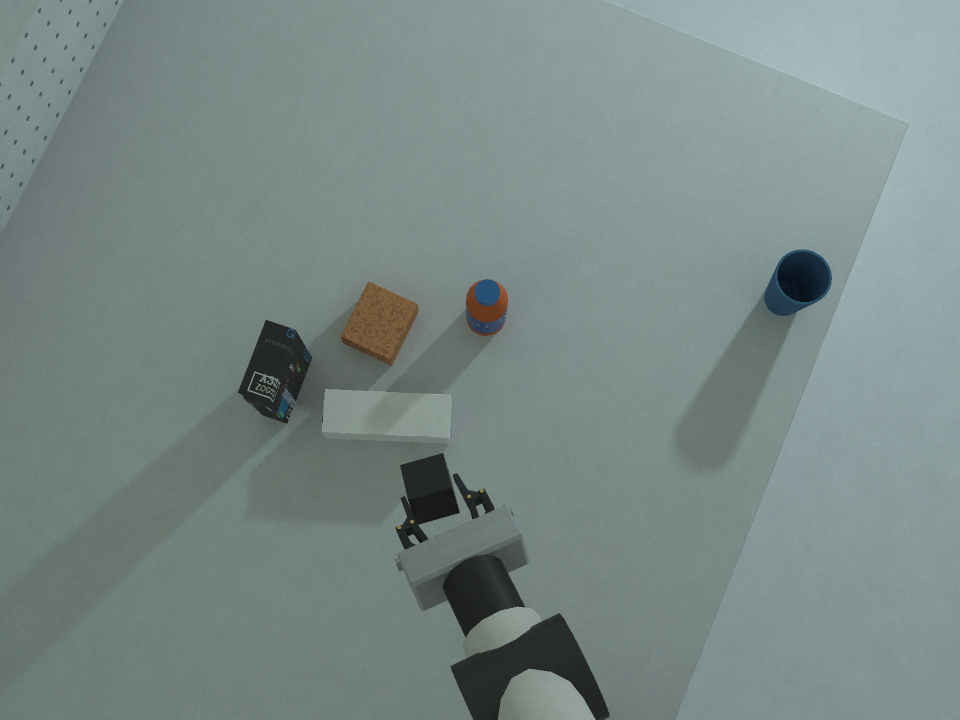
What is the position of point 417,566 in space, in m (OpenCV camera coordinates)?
(-0.064, 0.212, 1.355)

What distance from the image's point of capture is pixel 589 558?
5.382 feet

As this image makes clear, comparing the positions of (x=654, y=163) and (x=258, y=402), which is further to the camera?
(x=654, y=163)

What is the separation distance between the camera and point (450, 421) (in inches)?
65.57

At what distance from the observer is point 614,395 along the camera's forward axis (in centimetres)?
168.0

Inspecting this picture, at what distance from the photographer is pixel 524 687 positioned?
120.5cm

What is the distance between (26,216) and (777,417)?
1.002 metres

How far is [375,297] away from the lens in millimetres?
1657

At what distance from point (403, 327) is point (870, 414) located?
4.115ft

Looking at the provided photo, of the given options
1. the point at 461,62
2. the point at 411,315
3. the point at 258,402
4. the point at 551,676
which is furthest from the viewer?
the point at 461,62

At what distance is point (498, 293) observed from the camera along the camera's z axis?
1.568m

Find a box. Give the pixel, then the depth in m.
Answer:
[380, 323], 1.651 m

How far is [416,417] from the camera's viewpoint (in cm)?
161.7

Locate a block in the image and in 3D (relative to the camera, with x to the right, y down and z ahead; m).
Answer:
(386, 416), at (-0.114, 0.069, 1.617)

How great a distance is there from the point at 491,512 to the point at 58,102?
2.683 feet

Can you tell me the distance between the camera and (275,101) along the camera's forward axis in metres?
1.752

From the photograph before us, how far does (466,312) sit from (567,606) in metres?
0.385

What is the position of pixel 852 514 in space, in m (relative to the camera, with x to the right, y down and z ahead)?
(0.711, 0.295, 2.522)

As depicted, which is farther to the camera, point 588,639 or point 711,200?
point 711,200
